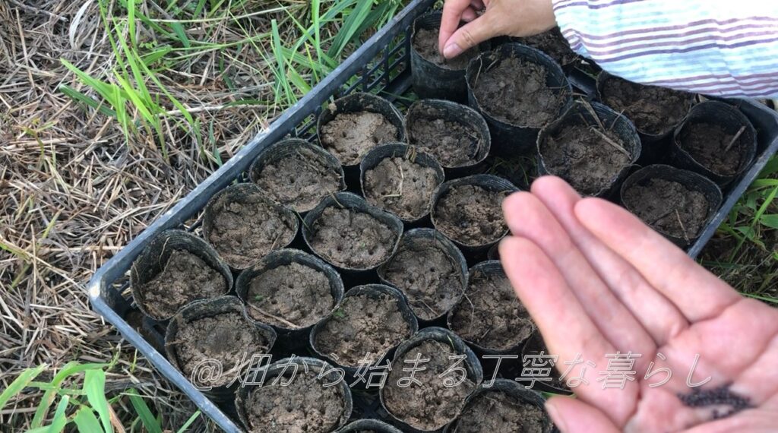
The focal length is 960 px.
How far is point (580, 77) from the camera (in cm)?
97.3
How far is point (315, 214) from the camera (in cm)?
83.8
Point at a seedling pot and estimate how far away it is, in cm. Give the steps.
Position in the image: (286, 377)
Endpoints: (236, 396), (346, 384)
Size in the image = √((346 - 236)² + (396 - 384)²) = 111 px
True size ≈ 8.8 cm
Distance from the camera = focal length × true size / size in the image = 960 × 8.8 / 111 = 76.1 cm
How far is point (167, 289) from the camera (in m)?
0.806
